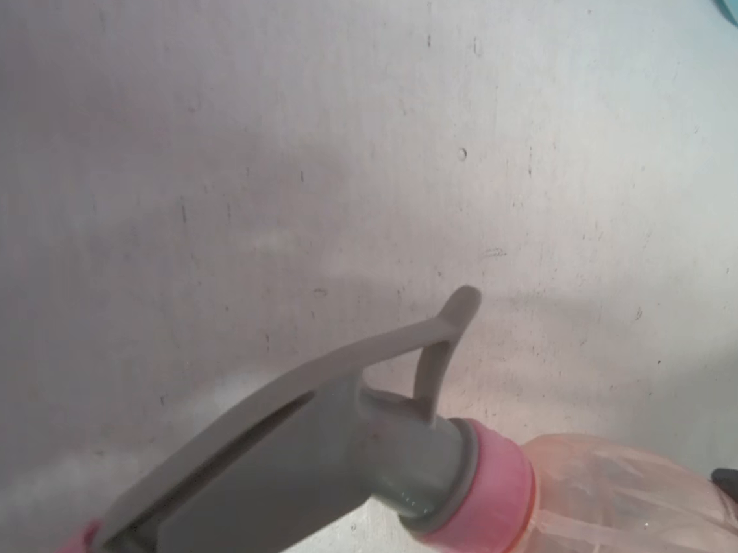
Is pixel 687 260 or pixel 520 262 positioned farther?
pixel 687 260

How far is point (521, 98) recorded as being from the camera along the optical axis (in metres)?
0.154

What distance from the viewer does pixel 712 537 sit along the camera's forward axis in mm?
109

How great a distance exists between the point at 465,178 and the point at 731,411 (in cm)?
29.4

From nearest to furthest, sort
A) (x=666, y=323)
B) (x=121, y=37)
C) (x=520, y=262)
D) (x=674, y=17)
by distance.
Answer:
(x=121, y=37)
(x=520, y=262)
(x=674, y=17)
(x=666, y=323)

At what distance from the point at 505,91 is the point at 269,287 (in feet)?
0.326

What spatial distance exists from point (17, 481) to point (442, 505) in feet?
0.301

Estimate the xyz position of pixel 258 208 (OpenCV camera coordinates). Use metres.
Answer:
(-0.026, -0.015, 0.122)

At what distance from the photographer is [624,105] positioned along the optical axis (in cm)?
17.9

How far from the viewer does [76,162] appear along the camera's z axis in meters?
0.108

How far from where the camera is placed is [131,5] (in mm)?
109

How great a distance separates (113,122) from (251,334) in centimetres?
5.1

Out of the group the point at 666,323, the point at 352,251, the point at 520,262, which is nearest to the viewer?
the point at 352,251

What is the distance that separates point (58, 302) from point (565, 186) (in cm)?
15.9

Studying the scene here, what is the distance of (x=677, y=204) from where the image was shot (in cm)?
20.6

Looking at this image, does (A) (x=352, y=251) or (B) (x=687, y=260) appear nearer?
(A) (x=352, y=251)

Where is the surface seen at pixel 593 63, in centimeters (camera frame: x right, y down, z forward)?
(9.0, -7.9, 16.8)

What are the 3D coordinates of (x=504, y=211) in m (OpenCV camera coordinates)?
(0.050, -0.022, 0.155)

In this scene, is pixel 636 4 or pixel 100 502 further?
pixel 636 4

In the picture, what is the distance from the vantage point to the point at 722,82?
215 mm

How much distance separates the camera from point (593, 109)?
0.560 ft

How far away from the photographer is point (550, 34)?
15.7 centimetres

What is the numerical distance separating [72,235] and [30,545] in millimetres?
65
